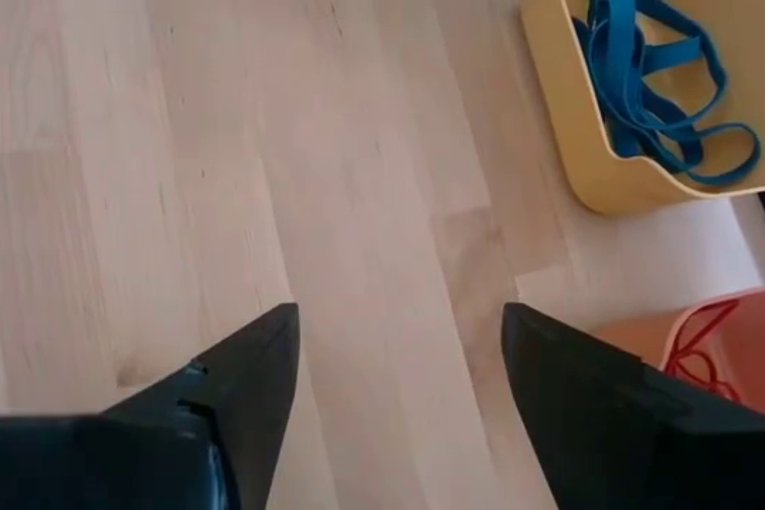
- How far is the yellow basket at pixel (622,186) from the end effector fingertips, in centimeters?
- 22.9cm
